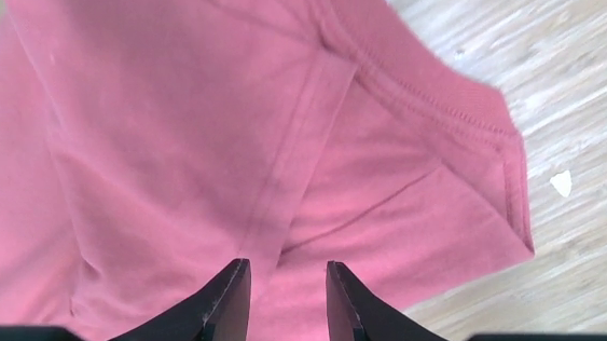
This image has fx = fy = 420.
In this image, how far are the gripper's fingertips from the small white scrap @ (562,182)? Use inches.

around 6.7 in

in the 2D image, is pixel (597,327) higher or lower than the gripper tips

lower

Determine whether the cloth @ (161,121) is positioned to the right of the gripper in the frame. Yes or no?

no

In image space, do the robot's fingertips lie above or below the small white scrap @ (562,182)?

below

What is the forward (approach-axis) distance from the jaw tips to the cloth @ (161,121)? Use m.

around 0.102 m

